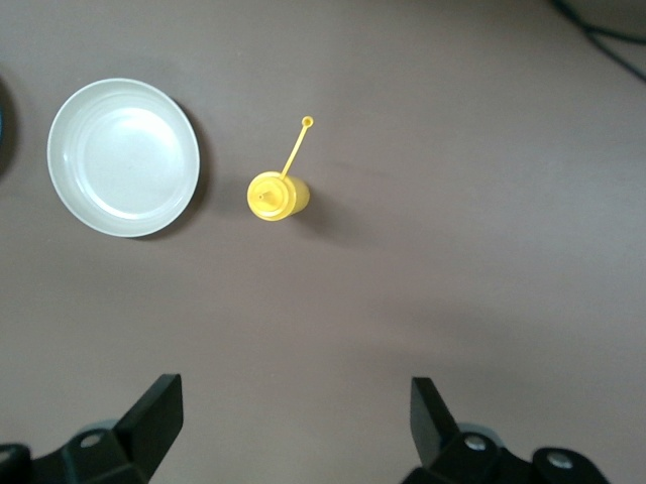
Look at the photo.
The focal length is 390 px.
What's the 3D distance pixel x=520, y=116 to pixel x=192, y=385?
approximately 57 cm
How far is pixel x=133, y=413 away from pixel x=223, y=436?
approximately 51 cm
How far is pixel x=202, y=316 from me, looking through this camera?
approximately 54 cm
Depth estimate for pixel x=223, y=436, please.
approximately 56 cm
